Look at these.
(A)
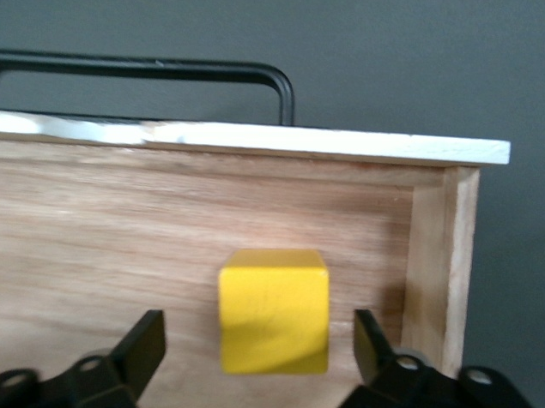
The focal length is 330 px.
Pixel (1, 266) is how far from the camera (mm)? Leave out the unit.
205
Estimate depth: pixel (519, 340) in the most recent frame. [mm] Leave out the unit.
316
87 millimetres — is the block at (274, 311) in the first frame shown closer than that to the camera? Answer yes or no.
No.
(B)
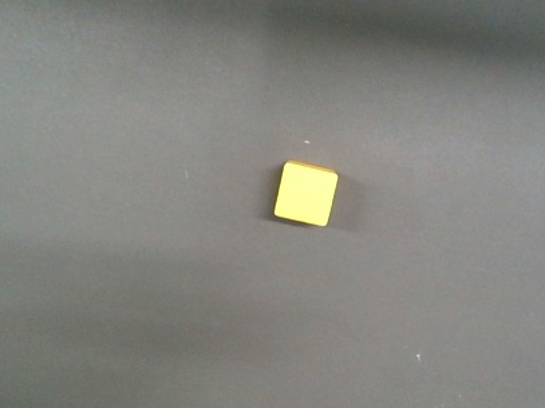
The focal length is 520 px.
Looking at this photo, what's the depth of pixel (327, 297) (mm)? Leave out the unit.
539
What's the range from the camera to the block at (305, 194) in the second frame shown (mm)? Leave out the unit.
475
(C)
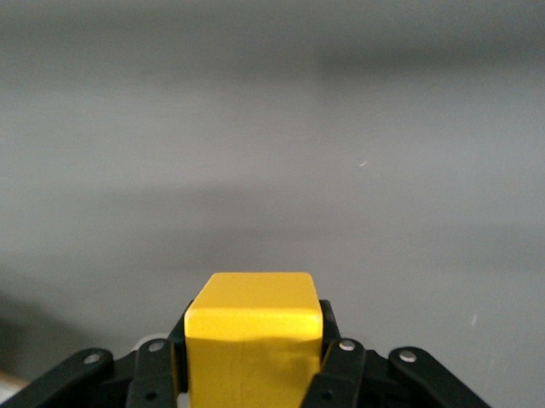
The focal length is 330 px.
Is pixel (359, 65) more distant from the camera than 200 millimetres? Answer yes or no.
Yes.
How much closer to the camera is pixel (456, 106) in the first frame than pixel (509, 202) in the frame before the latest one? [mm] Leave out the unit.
225
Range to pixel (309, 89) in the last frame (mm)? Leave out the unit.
381
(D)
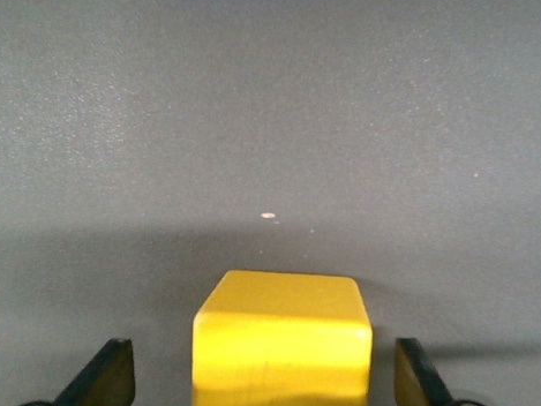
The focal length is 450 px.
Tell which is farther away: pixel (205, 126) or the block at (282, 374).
pixel (205, 126)
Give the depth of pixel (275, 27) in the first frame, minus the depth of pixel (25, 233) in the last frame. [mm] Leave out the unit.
108
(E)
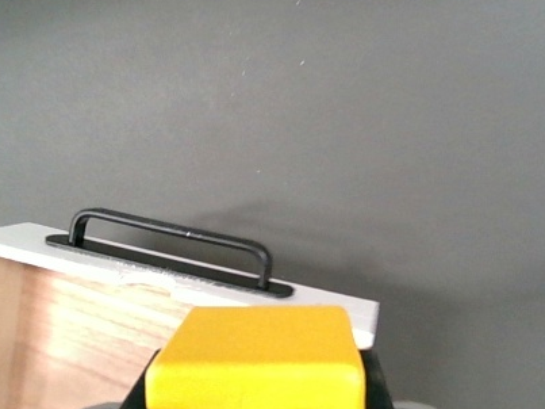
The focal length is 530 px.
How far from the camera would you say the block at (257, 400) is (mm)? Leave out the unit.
110
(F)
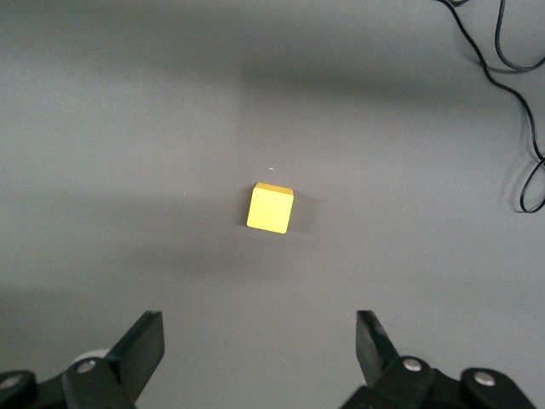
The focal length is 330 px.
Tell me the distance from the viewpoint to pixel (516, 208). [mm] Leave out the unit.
449
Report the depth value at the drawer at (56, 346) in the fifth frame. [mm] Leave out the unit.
466
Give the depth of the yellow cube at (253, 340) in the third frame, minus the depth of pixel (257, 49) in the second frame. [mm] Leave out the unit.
-403
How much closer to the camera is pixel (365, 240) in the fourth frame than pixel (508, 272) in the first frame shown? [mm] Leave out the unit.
140
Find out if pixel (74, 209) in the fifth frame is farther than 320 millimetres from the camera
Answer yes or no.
Yes.
